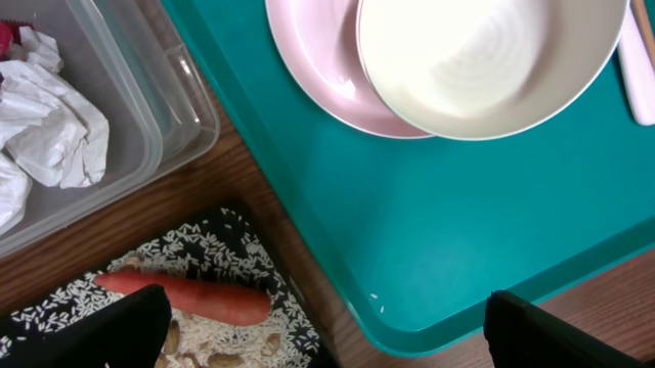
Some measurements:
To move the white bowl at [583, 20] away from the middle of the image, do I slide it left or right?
Right
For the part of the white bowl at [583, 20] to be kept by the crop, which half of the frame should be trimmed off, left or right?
Left
